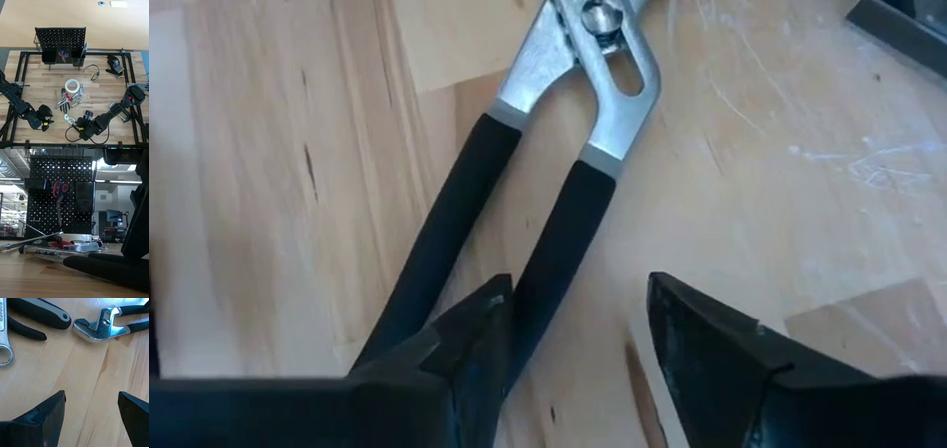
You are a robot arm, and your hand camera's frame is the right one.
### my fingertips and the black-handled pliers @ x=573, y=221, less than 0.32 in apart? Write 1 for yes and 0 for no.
0

